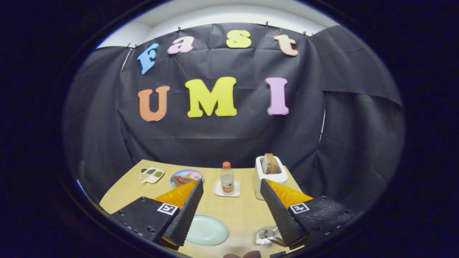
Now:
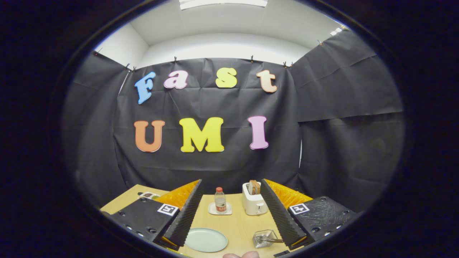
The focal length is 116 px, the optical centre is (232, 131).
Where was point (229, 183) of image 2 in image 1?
[242, 152]
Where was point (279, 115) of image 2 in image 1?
[302, 81]
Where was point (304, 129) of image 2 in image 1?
[329, 100]
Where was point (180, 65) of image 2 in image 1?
[184, 33]
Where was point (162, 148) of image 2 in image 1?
[167, 115]
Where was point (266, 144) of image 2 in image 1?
[286, 110]
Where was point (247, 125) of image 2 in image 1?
[265, 87]
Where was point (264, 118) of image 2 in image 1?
[284, 80]
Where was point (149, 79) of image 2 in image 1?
[152, 50]
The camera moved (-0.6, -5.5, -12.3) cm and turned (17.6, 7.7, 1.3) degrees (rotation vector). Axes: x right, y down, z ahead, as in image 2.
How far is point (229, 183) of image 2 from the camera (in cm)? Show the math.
In image 1: (242, 152)
Lens distortion: too large to triangulate
Estimated depth ≈ 83.6 cm
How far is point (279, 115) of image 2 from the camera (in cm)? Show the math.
In image 1: (302, 81)
Lens distortion: too large to triangulate
Estimated depth ≈ 92.6 cm
